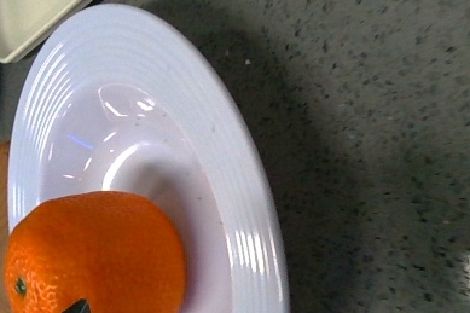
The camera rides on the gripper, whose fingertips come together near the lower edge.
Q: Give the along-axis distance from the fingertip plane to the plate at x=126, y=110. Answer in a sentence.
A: The approach-axis offset between the TCP and the plate at x=126, y=110 is 13.4 centimeters.
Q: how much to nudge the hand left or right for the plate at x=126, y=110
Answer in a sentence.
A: The sideways correction needed to align the end effector with the plate at x=126, y=110 is 6.0 centimeters to the left.
